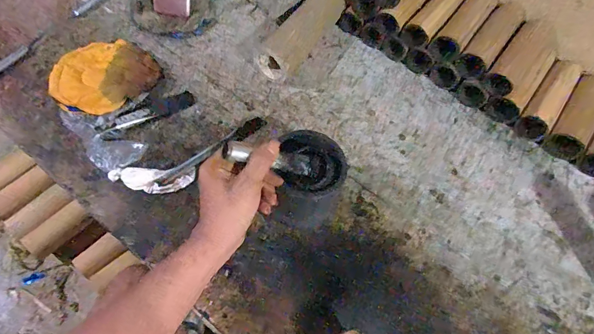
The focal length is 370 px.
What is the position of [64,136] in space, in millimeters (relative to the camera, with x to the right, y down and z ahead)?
(-357, -48, 557)

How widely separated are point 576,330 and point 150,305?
0.544 meters

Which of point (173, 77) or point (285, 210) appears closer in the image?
point (285, 210)

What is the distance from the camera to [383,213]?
558 millimetres

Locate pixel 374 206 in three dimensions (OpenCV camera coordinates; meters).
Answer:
(0.118, 0.059, 0.562)

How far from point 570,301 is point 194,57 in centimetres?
70.5

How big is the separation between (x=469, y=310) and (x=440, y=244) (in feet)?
0.303

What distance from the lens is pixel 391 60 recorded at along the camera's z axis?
2.349 ft

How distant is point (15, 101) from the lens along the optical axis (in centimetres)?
57.2

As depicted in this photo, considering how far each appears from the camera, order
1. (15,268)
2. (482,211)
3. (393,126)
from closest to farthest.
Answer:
(482,211), (393,126), (15,268)

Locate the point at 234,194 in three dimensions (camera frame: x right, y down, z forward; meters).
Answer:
(-0.065, 0.028, 0.378)

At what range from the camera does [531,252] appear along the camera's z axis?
1.798 ft

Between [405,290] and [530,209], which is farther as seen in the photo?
[530,209]

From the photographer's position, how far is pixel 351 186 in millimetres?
573

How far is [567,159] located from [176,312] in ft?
2.150

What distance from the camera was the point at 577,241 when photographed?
56.7 centimetres

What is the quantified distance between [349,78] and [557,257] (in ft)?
1.425

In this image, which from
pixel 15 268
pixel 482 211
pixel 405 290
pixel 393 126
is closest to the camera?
pixel 405 290

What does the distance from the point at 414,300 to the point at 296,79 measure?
1.347ft

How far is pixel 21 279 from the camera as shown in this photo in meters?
0.931

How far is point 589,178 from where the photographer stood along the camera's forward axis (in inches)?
24.22

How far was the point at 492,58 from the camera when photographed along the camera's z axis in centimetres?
62.7

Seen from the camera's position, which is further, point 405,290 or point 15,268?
point 15,268
